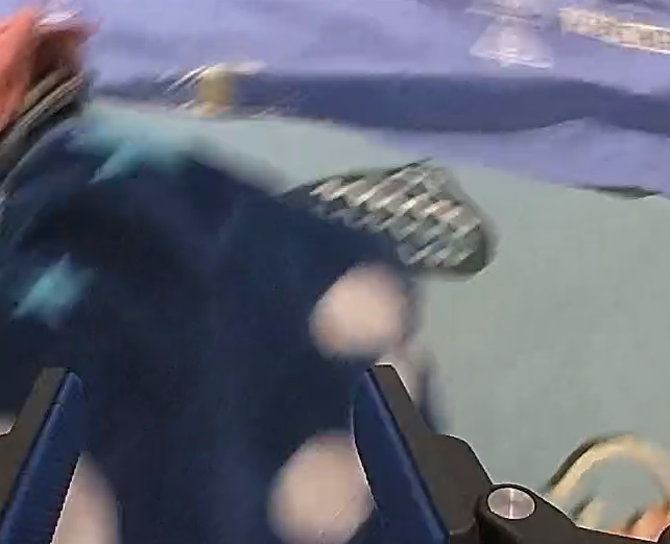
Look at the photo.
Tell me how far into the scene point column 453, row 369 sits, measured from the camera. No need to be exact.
13 inches
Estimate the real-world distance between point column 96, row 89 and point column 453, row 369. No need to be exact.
19 inches
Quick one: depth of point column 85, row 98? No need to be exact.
20 inches
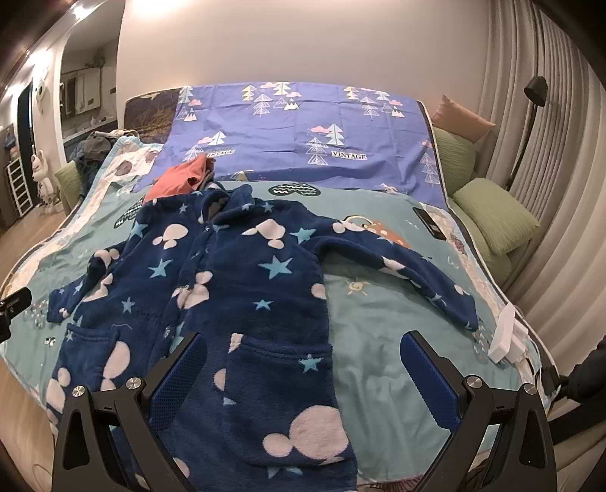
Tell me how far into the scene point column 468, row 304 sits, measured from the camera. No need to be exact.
15 inches
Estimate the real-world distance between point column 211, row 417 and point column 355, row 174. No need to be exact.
38 inches
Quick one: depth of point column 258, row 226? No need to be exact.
18 inches
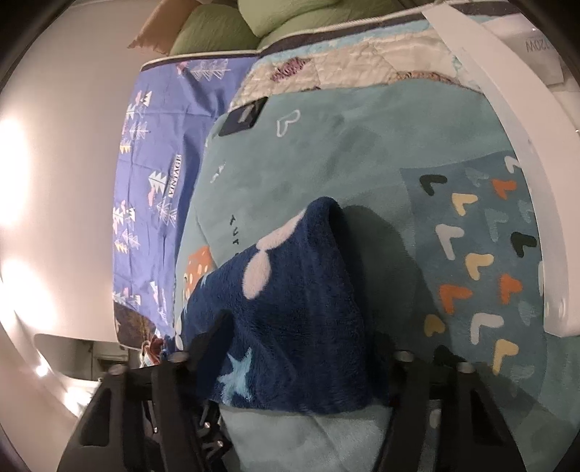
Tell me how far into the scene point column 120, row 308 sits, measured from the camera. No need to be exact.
49 inches
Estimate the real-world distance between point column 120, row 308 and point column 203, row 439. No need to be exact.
61 inches
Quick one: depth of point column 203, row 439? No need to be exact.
7 inches
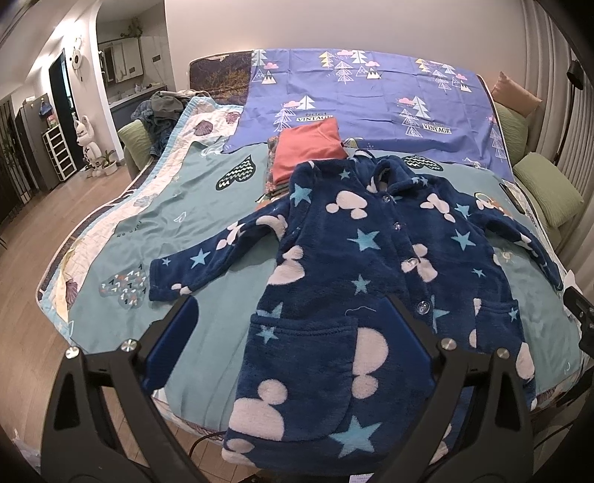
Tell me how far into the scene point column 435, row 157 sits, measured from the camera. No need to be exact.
30 inches
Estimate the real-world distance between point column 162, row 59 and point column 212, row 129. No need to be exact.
105 inches
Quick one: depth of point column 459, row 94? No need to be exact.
32 inches
